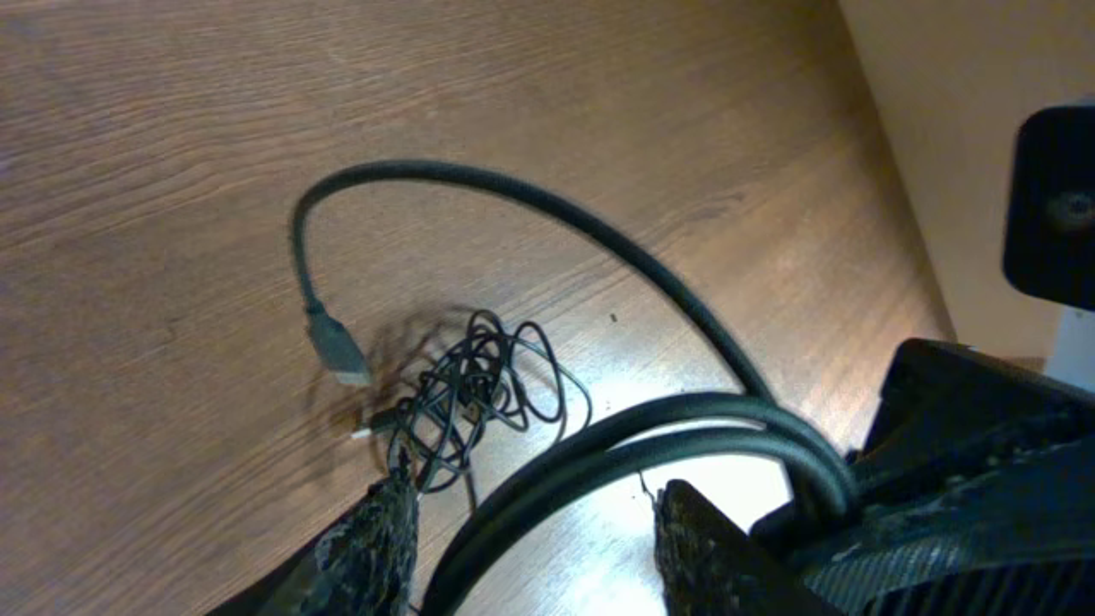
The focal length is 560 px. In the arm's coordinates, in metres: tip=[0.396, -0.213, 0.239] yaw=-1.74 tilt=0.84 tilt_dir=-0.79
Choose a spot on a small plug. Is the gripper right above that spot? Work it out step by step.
Small plug: at (339, 353)
Going straight down, the gripper lands at: (294, 444)
Offset right in the image ≈ 0.020 m
Offset up in the image ≈ 0.051 m
Image right, in the arm's axes = (cos(yaw), sin(yaw)) = (cos(-1.74), sin(-1.74)) = (-0.168, -0.986)
Image up, in the arm's axes = (-sin(yaw), cos(yaw)) = (0.986, -0.168)
Move = offset right · image right + offset up · image up = 0.020 · (-0.168, -0.986) + 0.051 · (0.986, -0.168) = (0.047, -0.028) m
New position = tip + move = (0.396, -0.213) + (0.047, -0.028) = (0.443, -0.241) m
Distance to move = √(0.047² + (-0.028)²) = 0.055 m
Lined up (within 0.02 m)? 0.055 ≥ 0.02, so no
